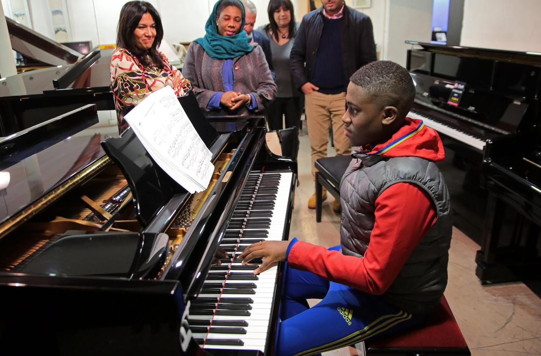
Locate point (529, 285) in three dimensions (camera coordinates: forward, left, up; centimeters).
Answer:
(245, -154, -64)

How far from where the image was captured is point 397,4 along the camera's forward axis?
5.77 metres

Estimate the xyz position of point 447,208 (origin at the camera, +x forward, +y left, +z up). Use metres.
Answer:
(1.17, -0.50, -0.09)

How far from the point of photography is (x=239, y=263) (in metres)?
1.29

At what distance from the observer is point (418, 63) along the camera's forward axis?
11.6 feet

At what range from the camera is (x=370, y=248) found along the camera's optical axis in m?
1.15

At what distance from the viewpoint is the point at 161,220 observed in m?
1.19

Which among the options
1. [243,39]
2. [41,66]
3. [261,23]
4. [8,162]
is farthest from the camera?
[261,23]

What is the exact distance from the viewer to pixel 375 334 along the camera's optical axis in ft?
4.26

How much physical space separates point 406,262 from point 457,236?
2.01 metres

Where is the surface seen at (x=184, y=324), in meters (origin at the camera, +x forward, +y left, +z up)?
(0.86, 0.18, -0.31)

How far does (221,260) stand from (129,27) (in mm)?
1405

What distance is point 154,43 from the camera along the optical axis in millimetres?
2223

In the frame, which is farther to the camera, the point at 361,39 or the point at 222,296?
the point at 361,39

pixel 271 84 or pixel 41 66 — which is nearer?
pixel 271 84

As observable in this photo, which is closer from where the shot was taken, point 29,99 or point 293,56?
point 29,99

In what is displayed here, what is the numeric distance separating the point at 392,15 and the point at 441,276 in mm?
5367

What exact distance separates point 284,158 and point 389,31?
181 inches

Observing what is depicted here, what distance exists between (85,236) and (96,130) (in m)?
1.14

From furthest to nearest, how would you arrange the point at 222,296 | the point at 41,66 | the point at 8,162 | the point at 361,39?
the point at 41,66
the point at 361,39
the point at 8,162
the point at 222,296

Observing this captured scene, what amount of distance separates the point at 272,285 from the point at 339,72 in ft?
8.10

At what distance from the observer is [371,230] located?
126 cm

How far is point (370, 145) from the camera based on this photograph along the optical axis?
1298 millimetres
